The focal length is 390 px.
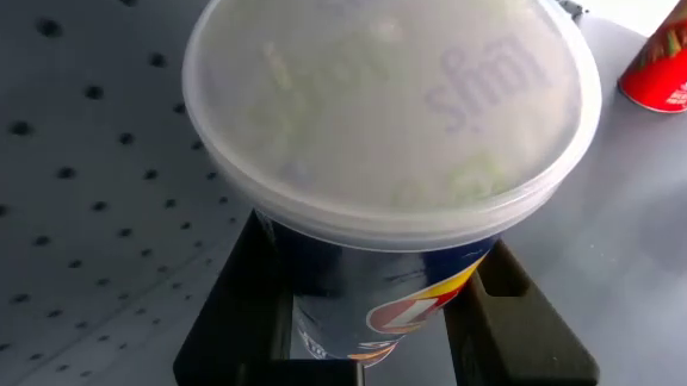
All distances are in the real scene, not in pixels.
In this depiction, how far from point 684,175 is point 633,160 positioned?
3.8 cm

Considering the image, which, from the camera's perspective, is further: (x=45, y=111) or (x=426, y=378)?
(x=426, y=378)

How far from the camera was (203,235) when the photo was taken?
25.0cm

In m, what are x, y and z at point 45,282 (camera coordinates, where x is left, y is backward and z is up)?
(0.150, -0.190, -0.045)

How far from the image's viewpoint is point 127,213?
7.92 inches

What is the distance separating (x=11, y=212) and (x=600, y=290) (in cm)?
34.7

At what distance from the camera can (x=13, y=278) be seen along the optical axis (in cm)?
17.8

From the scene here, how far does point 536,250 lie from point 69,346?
31.9 centimetres

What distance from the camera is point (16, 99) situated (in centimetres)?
13.8

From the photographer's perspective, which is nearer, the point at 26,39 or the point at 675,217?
the point at 26,39

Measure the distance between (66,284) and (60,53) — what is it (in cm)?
12.4

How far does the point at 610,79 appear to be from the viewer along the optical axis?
0.407m

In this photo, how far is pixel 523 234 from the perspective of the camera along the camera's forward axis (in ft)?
0.992

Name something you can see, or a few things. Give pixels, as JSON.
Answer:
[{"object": "can", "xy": [392, 105]}]

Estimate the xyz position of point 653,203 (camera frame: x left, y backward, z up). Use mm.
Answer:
(-249, -318, -8)

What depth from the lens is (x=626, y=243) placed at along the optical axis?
297mm

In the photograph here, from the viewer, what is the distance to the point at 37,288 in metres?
0.189

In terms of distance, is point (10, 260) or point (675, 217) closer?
point (10, 260)
